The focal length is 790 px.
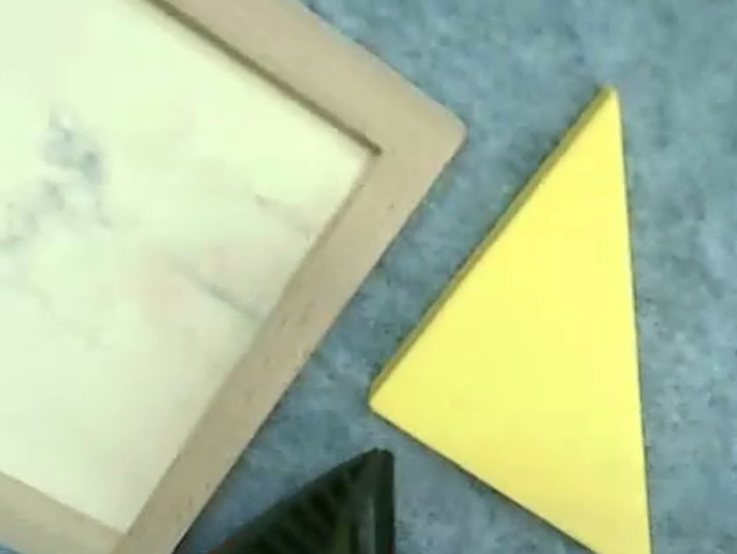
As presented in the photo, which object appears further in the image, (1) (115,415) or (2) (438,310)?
(1) (115,415)

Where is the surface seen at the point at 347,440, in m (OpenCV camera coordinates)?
(-0.004, 0.033, 0.157)

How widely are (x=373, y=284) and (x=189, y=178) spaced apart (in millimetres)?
36

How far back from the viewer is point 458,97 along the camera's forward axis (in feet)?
0.427

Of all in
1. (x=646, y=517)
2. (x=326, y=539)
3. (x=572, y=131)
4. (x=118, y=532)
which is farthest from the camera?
(x=118, y=532)

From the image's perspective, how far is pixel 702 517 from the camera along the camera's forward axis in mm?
154

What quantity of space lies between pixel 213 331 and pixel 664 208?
0.273 ft

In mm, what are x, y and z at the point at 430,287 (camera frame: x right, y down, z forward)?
(11, 2, 143)

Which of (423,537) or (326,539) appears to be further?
(423,537)

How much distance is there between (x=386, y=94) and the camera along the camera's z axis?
4.88 inches

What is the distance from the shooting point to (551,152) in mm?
128

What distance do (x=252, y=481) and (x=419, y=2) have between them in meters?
0.097

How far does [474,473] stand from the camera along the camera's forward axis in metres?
0.147

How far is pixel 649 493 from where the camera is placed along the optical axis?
0.154 metres

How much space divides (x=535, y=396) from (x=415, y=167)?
4.6 centimetres

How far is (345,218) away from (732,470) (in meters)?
0.091

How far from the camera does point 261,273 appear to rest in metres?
0.142

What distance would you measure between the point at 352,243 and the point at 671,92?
0.187 feet

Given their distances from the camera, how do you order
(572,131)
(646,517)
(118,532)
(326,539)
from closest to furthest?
(326,539), (572,131), (646,517), (118,532)

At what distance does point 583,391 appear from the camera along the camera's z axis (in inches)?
5.35

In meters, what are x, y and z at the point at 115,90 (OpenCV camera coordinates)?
(-0.040, -0.030, 0.135)

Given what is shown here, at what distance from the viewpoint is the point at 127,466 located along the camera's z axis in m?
0.163

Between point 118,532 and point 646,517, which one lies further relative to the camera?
point 118,532
